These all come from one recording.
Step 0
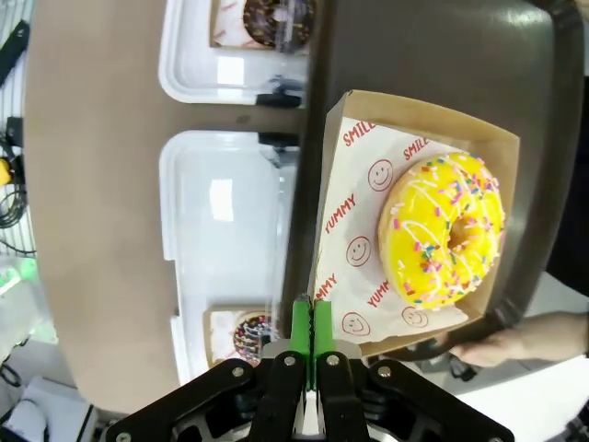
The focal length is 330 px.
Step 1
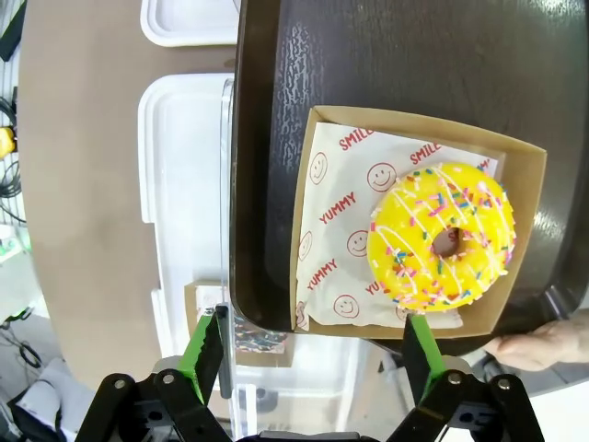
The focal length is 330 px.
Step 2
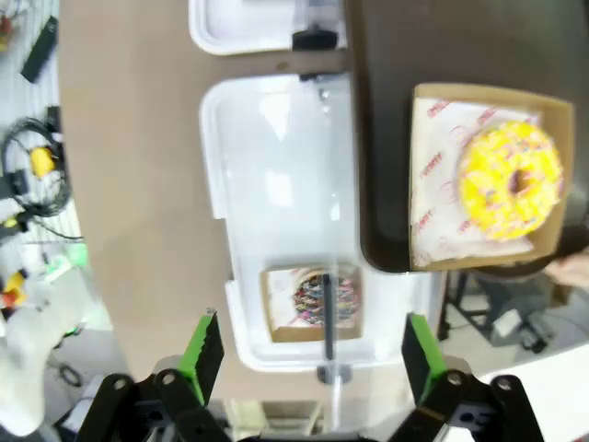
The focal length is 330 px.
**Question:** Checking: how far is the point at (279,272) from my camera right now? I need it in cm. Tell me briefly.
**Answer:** The scene depth at the point at (279,272) is 48.0 centimeters.

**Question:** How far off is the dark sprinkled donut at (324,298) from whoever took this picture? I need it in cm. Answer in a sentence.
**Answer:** The camera's distance to the dark sprinkled donut at (324,298) comes out to 28.9 centimeters.

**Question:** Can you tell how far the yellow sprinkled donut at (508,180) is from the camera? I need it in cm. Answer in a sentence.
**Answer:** Along the camera's viewing axis, the yellow sprinkled donut at (508,180) is 20.2 centimeters out.

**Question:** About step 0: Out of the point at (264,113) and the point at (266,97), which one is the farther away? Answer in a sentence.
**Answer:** Of the point at (264,113) and the point at (266,97), the more distant from the viewpoint is the point at (264,113).

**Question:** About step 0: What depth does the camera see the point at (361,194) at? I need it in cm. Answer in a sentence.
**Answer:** The camera is separated from the point at (361,194) by 16.3 centimeters.

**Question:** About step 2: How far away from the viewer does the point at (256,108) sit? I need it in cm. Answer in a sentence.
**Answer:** Relative to the camera, the point at (256,108) sits at a depth of 40.9 centimeters.

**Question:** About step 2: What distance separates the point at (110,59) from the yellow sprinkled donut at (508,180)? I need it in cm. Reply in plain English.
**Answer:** Straight-line distance, the point at (110,59) to the yellow sprinkled donut at (508,180): 50.6 centimeters.

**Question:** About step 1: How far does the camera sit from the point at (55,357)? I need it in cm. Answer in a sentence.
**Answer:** The z-distance from the camera to the point at (55,357) is 164.8 centimeters.

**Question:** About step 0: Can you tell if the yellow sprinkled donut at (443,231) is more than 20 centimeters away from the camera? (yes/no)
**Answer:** No

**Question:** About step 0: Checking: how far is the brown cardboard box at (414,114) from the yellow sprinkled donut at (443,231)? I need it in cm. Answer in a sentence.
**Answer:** Measured point to point, the brown cardboard box at (414,114) and the yellow sprinkled donut at (443,231) are 6.1 centimeters apart.

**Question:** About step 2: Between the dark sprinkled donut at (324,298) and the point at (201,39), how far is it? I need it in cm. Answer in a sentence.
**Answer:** Going straight from the point at (201,39) to the dark sprinkled donut at (324,298) covers 33.9 centimeters.

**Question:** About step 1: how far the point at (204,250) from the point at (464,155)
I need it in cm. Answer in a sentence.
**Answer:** The segment joining the point at (204,250) and the point at (464,155) has a length of 34.0 centimeters.

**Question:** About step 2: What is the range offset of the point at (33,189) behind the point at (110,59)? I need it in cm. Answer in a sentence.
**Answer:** The extra depth of the point at (33,189) over the point at (110,59) is 21.2 centimeters.

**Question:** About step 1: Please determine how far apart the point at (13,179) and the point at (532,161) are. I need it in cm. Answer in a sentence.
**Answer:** Measured point to point, the point at (13,179) and the point at (532,161) are 85.3 centimeters apart.

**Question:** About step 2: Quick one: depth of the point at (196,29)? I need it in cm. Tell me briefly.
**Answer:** The scene depth at the point at (196,29) is 35.4 centimeters.

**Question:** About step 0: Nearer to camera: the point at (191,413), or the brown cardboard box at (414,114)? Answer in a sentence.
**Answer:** The point at (191,413) and the brown cardboard box at (414,114) differ in depth, and the closer of them is the point at (191,413).

